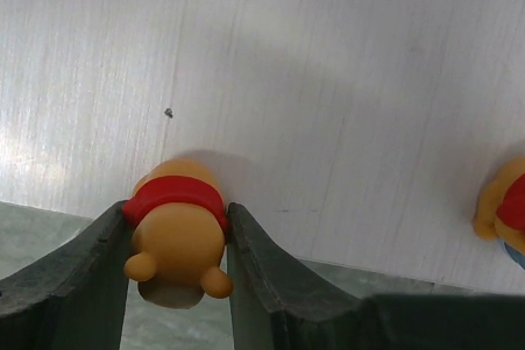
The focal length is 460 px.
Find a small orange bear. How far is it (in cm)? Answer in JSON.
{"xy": [176, 230], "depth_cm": 11.7}
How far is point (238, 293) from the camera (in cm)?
9.9
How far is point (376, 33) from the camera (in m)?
0.139
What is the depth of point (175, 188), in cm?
12.7
